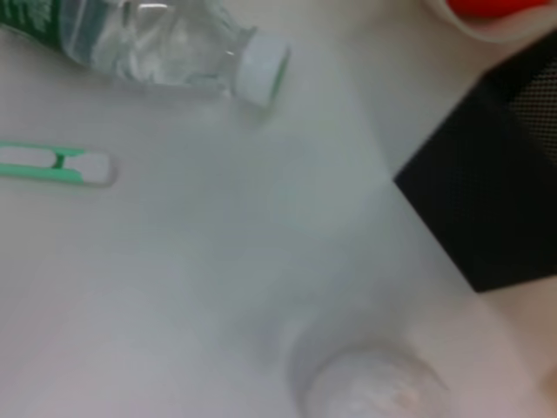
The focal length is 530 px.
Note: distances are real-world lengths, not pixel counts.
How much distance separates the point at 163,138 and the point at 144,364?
0.11 metres

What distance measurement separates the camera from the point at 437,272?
0.872ft

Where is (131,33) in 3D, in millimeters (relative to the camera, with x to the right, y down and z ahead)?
(-69, -80, 239)

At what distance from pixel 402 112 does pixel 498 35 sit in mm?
68

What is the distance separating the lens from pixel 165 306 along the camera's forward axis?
0.25m

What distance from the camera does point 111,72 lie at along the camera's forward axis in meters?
0.26

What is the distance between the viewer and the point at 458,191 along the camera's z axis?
22.3cm

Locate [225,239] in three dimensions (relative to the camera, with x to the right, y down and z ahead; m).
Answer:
(-0.029, 0.014, 0.262)

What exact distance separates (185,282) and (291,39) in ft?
0.47

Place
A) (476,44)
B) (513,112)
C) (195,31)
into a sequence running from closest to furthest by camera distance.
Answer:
(513,112), (195,31), (476,44)

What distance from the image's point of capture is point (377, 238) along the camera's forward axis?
26.8 cm

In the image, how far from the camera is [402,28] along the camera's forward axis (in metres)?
0.30

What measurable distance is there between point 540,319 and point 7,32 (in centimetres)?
31.1

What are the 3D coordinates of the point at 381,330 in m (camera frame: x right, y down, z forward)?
(0.047, 0.058, 0.257)

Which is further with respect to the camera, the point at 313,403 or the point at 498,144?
the point at 313,403

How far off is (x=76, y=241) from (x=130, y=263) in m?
0.03

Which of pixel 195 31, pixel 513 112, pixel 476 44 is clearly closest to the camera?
pixel 513 112

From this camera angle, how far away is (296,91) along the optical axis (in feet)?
0.93

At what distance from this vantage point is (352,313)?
25.8 cm

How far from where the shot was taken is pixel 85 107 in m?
0.27

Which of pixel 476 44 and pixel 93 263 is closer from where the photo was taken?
pixel 93 263

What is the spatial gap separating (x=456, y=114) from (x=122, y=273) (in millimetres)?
167

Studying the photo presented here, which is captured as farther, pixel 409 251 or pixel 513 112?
pixel 409 251
